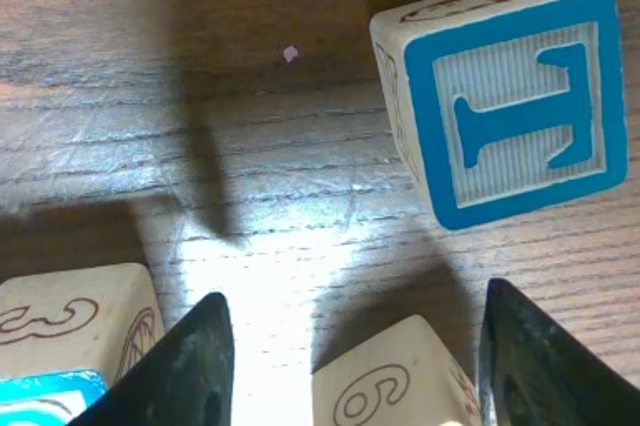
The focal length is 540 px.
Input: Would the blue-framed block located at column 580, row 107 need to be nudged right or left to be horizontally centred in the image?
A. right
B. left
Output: B
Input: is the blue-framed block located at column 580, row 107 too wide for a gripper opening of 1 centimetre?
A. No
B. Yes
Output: B
